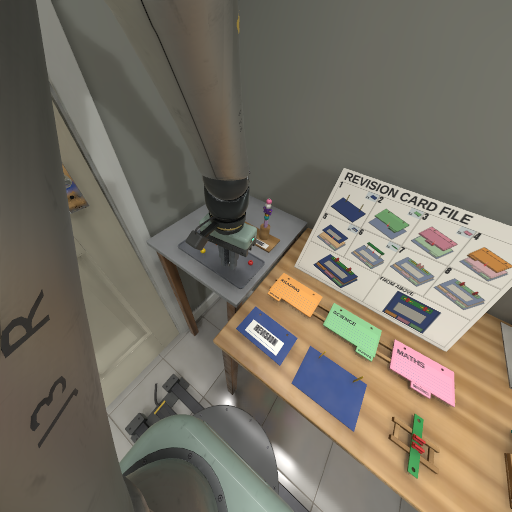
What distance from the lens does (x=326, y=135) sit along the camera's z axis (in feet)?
1.835

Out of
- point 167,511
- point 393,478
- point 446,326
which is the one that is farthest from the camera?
point 446,326

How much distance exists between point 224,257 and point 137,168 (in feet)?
1.128

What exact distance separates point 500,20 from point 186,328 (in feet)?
4.742

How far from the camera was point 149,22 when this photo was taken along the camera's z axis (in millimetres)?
99

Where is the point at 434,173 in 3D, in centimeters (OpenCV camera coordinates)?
(41.6, -19.2, 47.7)

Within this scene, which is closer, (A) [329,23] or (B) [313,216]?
(A) [329,23]

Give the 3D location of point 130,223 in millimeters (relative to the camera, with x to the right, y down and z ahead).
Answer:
(-362, -94, 590)

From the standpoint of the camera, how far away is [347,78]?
0.466 meters

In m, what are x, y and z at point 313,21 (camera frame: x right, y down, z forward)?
(0.125, -0.509, 0.444)

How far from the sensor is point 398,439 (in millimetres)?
377

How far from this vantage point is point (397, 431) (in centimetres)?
38.7

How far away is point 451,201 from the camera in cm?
48.9

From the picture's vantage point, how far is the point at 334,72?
0.473m

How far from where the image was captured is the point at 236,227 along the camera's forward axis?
0.375 metres

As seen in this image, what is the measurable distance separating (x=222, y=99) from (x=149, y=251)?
0.646 metres

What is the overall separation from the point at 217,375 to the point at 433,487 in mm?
932

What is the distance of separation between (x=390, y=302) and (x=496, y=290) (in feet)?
0.639

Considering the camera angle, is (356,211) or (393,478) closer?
(393,478)

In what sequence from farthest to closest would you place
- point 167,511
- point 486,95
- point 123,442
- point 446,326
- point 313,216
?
point 123,442, point 313,216, point 446,326, point 486,95, point 167,511

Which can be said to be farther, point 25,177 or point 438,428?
point 438,428

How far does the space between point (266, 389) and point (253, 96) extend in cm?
125.9

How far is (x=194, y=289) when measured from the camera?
1101 mm
